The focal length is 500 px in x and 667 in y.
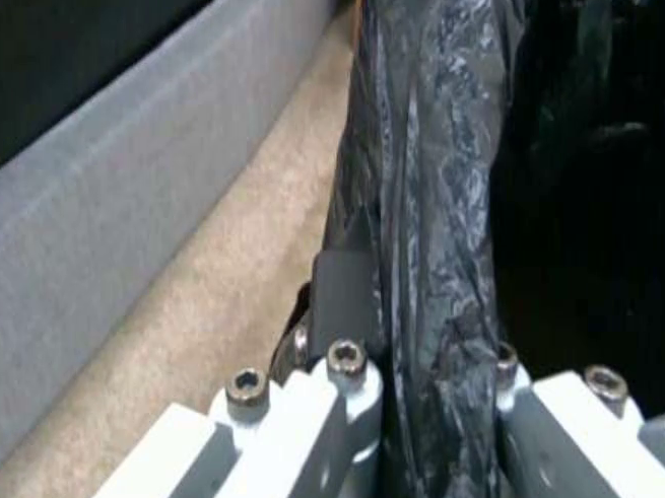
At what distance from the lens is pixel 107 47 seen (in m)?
0.488

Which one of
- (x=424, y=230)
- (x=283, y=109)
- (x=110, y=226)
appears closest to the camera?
(x=424, y=230)

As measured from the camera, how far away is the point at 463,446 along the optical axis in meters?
0.087

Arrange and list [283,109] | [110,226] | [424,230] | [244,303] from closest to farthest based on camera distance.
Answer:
[424,230]
[110,226]
[244,303]
[283,109]

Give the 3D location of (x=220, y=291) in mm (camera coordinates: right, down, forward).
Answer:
(-135, 38, 602)

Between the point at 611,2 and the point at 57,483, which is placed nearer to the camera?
the point at 611,2

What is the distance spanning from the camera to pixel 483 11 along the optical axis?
110mm

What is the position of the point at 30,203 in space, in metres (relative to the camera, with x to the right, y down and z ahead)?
(-0.251, -0.029, 0.413)

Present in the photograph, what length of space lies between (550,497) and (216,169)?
2.029 ft

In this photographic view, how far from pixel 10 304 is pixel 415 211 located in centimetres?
42.8

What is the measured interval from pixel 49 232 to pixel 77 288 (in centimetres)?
6.3

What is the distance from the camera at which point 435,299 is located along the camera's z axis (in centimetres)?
9.4

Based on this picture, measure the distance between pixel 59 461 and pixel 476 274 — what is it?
0.492 m

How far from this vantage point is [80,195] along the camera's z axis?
45.5 cm

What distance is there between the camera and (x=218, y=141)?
0.646 m

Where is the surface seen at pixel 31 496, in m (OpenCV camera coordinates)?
(-0.271, 0.167, 0.448)

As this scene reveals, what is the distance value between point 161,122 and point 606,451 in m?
0.526

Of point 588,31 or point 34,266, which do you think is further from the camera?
point 34,266

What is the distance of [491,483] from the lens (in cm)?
8.6

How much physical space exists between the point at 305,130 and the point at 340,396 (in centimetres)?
74.1

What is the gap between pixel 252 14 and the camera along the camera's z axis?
2.141 ft

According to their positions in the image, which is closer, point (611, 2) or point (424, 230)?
point (424, 230)

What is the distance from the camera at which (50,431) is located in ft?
1.587
